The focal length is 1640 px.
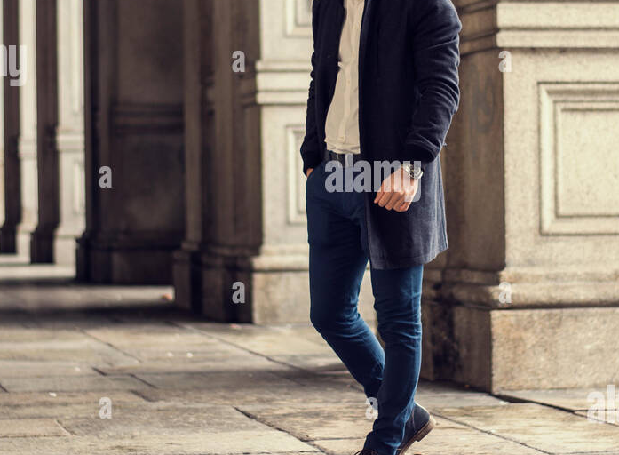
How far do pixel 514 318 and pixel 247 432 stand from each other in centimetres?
156

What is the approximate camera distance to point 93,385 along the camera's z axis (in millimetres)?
8019

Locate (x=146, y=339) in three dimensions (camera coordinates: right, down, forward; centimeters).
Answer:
(-103, 71, 1043)

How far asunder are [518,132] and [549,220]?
43 cm

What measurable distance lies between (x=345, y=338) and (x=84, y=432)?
1.58 meters

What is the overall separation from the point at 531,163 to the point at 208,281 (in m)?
5.48

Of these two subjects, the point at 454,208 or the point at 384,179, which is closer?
the point at 384,179

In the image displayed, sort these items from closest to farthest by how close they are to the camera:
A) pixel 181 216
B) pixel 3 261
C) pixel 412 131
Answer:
pixel 412 131 → pixel 181 216 → pixel 3 261

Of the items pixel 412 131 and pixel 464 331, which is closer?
pixel 412 131

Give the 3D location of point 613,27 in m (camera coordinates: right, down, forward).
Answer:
(1.40, -0.92, 7.49)

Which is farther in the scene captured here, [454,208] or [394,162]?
[454,208]

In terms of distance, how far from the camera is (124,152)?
1628cm

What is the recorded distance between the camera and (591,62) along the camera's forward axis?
7.49 m

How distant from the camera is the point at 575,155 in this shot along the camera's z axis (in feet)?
24.5

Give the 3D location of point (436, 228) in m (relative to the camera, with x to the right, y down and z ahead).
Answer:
(0.39, 0.00, 5.05)

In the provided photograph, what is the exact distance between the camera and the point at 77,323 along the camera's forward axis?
11.6 m

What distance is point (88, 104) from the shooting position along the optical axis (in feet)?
55.4

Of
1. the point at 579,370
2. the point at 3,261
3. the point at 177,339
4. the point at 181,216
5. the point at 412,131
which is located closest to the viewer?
the point at 412,131

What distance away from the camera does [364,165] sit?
497 cm

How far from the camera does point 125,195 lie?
16174mm

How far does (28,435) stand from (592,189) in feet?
9.21

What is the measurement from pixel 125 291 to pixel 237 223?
3.38 m

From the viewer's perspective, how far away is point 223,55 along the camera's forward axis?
12.4 meters
